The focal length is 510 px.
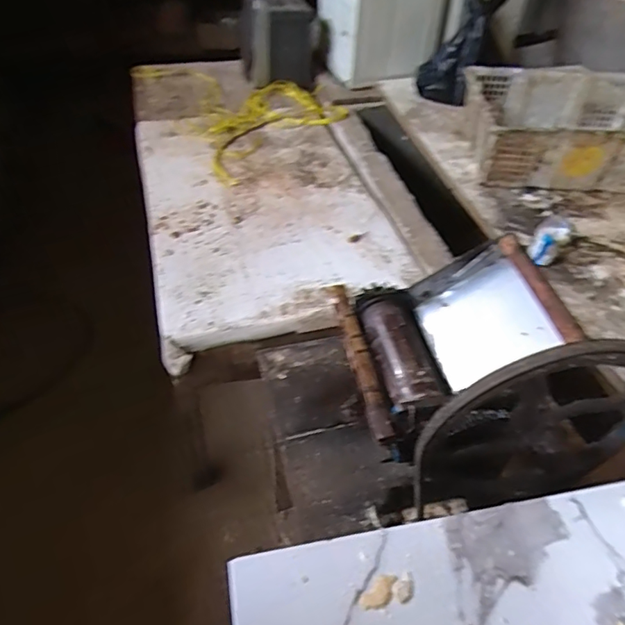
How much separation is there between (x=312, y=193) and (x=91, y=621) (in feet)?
3.945

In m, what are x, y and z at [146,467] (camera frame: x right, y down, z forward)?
(-0.468, 0.432, 1.448)

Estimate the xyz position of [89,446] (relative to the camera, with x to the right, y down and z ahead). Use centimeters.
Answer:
(-63.8, 37.9, 147.0)

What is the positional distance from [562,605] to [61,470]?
1.377m

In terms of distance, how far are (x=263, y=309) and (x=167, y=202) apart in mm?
429

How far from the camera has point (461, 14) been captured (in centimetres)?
153.4

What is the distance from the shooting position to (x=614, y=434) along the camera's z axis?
0.585m

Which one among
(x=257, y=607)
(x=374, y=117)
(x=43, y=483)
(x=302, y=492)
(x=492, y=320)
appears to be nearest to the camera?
(x=257, y=607)

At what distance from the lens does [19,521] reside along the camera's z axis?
4.547 feet

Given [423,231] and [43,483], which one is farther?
[43,483]

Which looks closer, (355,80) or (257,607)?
(257,607)

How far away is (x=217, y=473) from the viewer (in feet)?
4.422

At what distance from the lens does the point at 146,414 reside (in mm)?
1455

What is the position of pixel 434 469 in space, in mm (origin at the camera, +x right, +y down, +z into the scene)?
(129, 165, 554)

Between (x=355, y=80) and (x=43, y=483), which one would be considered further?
(x=355, y=80)

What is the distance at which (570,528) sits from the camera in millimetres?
472

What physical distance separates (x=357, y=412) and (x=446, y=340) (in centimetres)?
23.1

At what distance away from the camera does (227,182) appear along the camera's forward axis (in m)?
1.296

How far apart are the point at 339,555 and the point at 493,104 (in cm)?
134.3

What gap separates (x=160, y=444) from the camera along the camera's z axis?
4.779ft

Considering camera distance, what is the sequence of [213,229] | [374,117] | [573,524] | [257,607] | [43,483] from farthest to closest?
[374,117] → [43,483] → [213,229] → [573,524] → [257,607]

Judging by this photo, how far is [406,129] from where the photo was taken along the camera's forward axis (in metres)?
1.503

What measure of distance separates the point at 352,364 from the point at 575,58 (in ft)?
5.732
